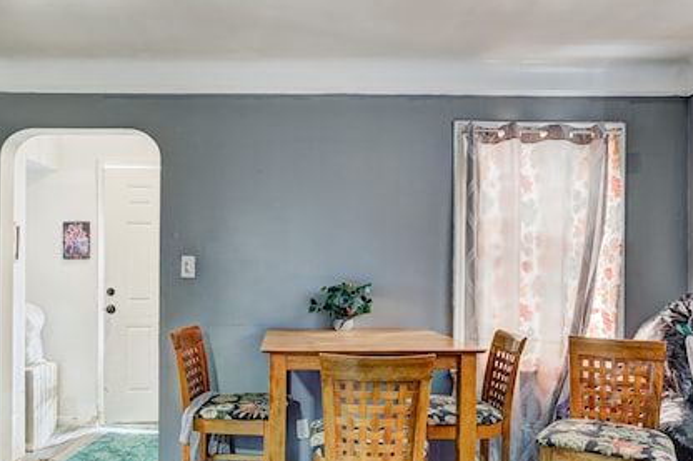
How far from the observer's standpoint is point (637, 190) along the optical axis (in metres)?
3.31

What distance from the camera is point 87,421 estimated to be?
4196 mm

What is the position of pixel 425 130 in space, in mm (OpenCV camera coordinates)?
(473, -589, 3302)

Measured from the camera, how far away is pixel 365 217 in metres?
3.27

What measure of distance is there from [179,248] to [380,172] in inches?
50.4

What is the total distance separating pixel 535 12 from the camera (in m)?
2.65

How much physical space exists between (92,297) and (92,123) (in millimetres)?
1569

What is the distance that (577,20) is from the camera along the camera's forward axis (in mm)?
2733

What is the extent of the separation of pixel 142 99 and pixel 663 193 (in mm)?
3174

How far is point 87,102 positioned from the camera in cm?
329

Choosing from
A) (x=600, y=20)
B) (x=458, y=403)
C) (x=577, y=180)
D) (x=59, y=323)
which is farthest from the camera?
(x=59, y=323)

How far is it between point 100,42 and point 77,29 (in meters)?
0.17

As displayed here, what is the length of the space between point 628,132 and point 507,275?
1.15 meters

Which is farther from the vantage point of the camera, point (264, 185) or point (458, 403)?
point (264, 185)

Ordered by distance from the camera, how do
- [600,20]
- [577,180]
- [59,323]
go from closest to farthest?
[600,20] → [577,180] → [59,323]

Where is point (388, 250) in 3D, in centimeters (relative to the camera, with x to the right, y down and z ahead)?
(25, 13, 326)

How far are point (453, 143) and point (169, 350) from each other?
209 centimetres

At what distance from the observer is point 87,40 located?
2.97m

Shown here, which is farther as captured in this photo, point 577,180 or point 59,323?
point 59,323

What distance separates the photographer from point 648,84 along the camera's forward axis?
332cm

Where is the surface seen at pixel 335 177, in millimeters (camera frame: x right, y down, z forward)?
(-65, -311, 3282)

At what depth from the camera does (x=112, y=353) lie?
4.17 m
